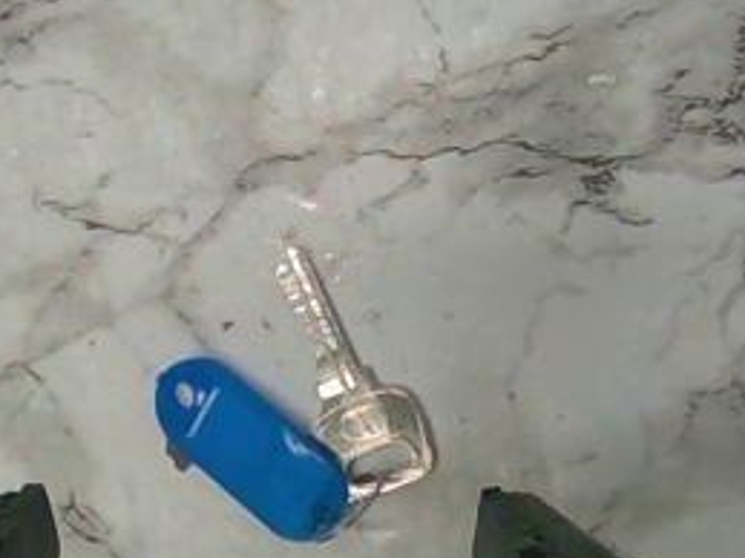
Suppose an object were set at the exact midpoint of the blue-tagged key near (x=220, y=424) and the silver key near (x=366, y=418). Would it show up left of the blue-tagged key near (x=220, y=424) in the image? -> no
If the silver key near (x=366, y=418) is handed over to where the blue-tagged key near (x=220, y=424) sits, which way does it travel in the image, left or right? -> left
